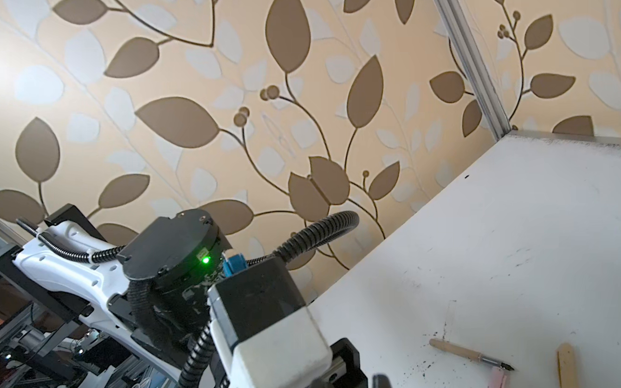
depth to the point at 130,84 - 68 cm.
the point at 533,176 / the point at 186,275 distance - 63 cm.
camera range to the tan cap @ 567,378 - 29 cm.
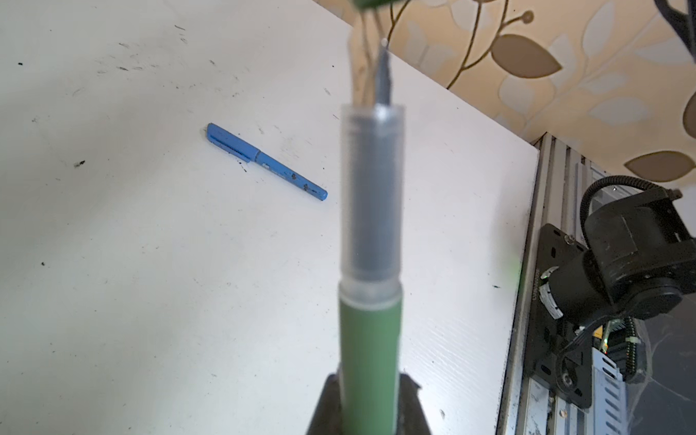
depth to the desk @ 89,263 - 28 cm.
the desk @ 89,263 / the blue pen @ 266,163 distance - 16 cm.
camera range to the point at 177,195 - 32 cm.
